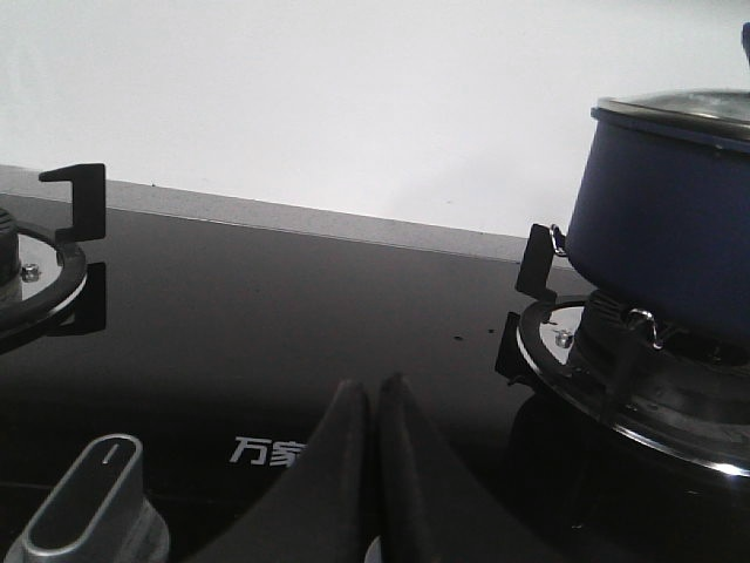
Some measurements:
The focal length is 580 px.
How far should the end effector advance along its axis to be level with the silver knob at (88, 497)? That'd be 2.7 centimeters.
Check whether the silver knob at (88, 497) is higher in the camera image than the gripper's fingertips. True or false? False.
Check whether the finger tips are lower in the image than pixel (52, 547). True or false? False.
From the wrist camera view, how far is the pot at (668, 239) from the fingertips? About 20.3 centimeters from the pot at (668, 239).
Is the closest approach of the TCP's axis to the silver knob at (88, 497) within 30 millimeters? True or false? false
